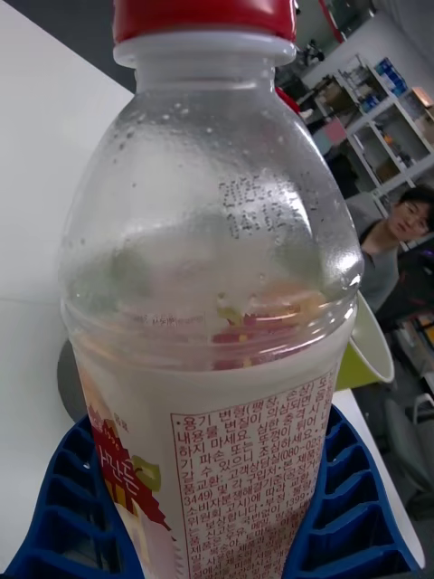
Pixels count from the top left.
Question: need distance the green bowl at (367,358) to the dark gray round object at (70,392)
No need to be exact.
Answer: 0.46 metres

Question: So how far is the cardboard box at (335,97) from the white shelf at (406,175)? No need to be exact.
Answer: 1.36 metres

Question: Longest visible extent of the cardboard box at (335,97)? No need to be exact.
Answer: 0.38 metres

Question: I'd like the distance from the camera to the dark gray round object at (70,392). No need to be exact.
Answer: 0.36 metres

